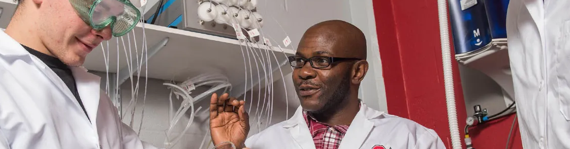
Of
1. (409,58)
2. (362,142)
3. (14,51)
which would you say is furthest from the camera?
(409,58)

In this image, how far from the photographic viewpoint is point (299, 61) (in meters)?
2.10

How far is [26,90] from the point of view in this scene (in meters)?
1.17

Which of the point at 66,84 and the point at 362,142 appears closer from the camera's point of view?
the point at 66,84

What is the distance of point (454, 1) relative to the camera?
2.30m

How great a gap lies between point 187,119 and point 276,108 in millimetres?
412

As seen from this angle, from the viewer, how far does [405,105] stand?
106 inches

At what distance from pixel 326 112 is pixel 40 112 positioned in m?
1.11

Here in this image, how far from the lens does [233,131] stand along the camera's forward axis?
1.67 metres

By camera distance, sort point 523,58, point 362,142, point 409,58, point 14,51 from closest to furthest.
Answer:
point 14,51 < point 523,58 < point 362,142 < point 409,58

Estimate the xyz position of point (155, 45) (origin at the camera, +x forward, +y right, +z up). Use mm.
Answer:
(1946, -413, 92)

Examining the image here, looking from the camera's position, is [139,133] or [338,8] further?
[338,8]

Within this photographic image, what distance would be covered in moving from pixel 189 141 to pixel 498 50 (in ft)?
3.79

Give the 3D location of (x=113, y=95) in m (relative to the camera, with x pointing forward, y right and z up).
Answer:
(2.16, -0.61, -0.07)

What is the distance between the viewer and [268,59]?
2.15 m

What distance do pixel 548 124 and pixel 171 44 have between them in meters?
1.13

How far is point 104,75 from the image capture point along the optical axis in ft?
7.11

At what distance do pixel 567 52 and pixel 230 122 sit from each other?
86 centimetres

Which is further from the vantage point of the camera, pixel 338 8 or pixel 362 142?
pixel 338 8

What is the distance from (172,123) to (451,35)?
1094mm

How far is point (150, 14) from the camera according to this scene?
2251mm

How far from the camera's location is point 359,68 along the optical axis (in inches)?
85.3

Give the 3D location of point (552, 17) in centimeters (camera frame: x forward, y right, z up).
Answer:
(134, 58, 12)
